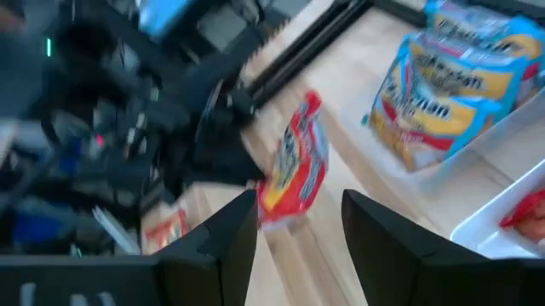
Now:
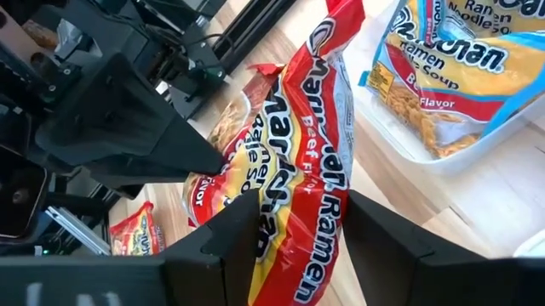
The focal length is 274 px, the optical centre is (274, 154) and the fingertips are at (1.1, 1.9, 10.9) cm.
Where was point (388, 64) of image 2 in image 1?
[382, 110]
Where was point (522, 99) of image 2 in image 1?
[465, 138]
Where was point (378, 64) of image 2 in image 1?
[374, 110]
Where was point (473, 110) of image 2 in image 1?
[435, 144]
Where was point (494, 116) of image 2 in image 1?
[449, 148]
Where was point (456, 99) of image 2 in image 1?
[423, 136]
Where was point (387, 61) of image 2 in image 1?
[381, 108]
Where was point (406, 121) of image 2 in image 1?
[393, 150]
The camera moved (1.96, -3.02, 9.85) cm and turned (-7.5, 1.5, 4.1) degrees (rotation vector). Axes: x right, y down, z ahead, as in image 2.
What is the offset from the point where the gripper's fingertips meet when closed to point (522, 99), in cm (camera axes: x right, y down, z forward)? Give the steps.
In image 1: (465, 138)
Lens distortion: small
Without the rotation = (465, 138) rotated by (7.5, -1.5, -4.1) degrees = (455, 89)
Shift in x = 455 - 522 = -67 px
Pixels from centre = 455 - 274 = 181 px
Depth = (focal length * move right - pixels from centre * move ahead) / shift = (274 * 1.96 - 181 * 9.85) / (-67) = (537.04 - 1782.85) / (-67) = -1245.81 / (-67) = 18.6 cm
Right of the camera ≈ 17.1 cm
Down from the camera ≈ -3.7 cm
From the fingertips = (right, down, depth) - fingertips = (17.1, -3.7, 18.6) - (1.1, 1.9, 10.9) = (16.0, -5.6, 7.7) cm
Between the fingers? no
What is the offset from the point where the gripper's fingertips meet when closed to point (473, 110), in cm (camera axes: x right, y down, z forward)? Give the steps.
In image 1: (435, 144)
Lens distortion: small
Without the rotation = (435, 144) rotated by (7.5, -1.5, -4.1) degrees = (426, 97)
Shift in x = 426 - 473 = -47 px
Pixels from centre = 426 - 274 = 152 px
Depth = (focal length * move right - pixels from centre * move ahead) / shift = (274 * 1.96 - 152 * 9.85) / (-47) = (537.04 - 1497.2) / (-47) = -960.16 / (-47) = 20.4 cm
Right of the camera ≈ 15.0 cm
Down from the camera ≈ -3.3 cm
From the fingertips = (right, down, depth) - fingertips = (15.0, -3.3, 20.4) - (1.1, 1.9, 10.9) = (13.9, -5.2, 9.5) cm
Between the fingers? no
